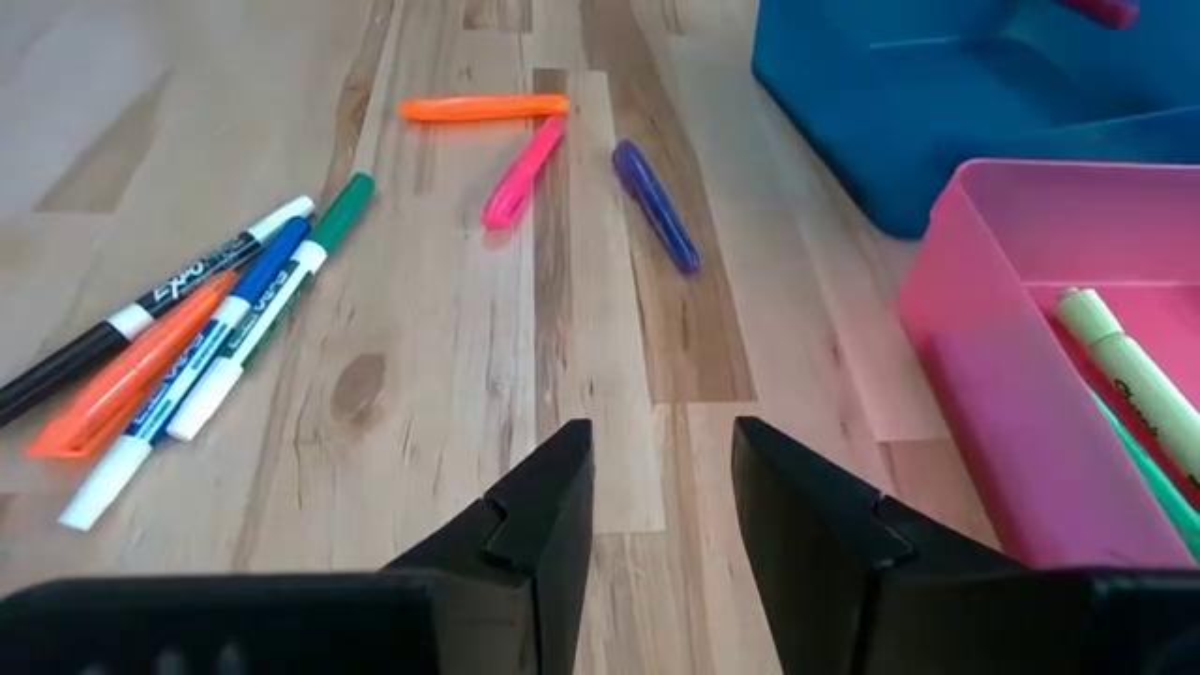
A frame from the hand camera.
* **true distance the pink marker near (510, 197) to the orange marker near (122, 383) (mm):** 165
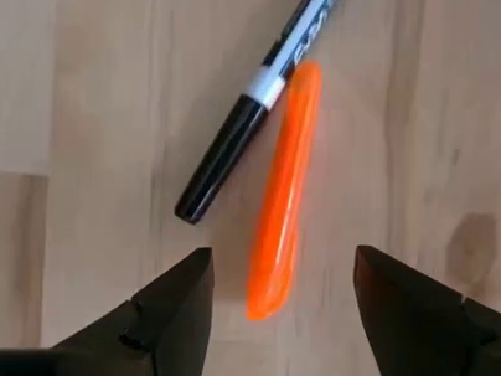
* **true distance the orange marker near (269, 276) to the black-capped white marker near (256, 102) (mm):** 58
